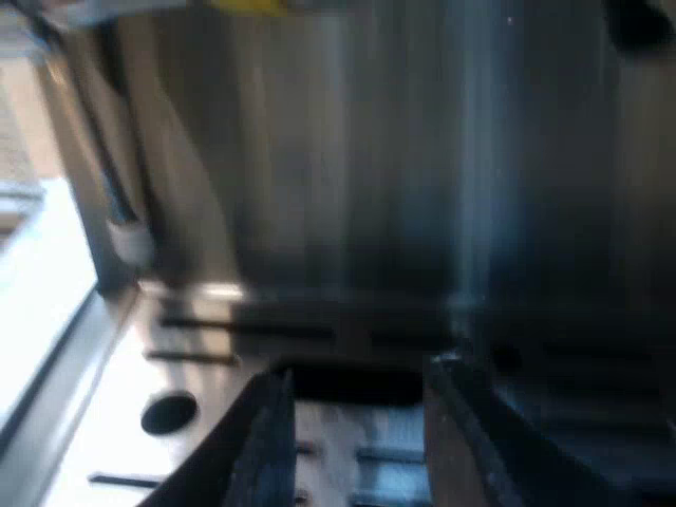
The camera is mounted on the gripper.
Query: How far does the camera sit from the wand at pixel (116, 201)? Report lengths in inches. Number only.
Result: 8.8
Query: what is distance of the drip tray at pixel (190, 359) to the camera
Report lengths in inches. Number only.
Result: 9.0
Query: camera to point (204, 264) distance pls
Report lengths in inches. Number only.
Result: 9.7
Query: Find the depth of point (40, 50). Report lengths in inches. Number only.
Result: 7.6
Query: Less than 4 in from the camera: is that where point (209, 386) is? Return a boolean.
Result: False
